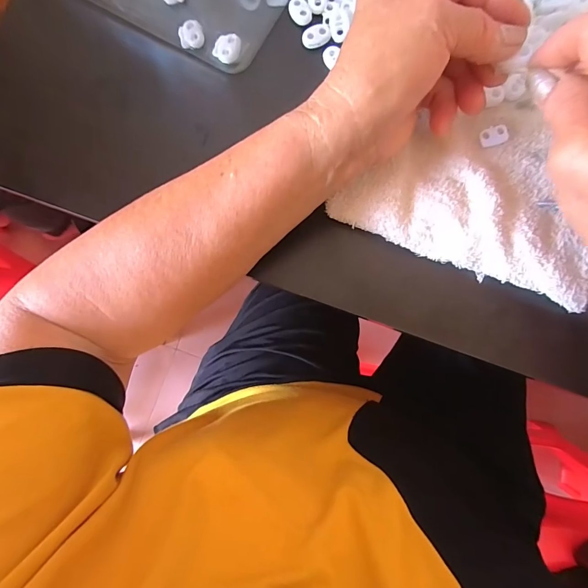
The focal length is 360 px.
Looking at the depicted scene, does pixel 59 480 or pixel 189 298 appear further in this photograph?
pixel 189 298

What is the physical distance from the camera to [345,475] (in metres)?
0.23

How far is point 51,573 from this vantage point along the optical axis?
14.6 cm

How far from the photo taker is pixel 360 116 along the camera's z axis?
189 mm

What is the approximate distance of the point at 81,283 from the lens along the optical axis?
218 mm

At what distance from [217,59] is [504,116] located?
0.717 feet

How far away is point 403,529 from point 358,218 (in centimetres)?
19.2

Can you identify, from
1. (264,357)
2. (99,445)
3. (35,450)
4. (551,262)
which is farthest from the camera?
(264,357)

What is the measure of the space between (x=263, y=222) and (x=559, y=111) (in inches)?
6.50

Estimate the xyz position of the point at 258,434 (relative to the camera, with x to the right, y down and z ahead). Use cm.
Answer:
(-2.5, 9.9, 25.5)

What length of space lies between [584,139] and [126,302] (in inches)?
9.99

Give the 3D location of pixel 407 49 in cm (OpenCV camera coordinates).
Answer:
(5.5, -11.9, 17.6)

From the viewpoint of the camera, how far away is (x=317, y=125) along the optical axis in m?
0.19

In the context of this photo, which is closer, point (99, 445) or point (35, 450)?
point (35, 450)

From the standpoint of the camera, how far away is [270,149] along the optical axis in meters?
0.20

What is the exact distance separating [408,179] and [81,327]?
236mm

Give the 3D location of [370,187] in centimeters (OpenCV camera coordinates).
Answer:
(5.3, -7.4, 25.1)

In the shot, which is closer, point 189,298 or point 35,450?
point 35,450

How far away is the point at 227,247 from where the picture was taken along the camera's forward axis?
220 millimetres

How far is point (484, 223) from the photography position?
23.7cm

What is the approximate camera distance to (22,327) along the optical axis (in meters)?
0.21

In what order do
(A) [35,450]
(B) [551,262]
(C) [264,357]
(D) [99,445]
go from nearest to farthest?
(A) [35,450] → (D) [99,445] → (B) [551,262] → (C) [264,357]

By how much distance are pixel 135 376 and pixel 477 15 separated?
3.311ft
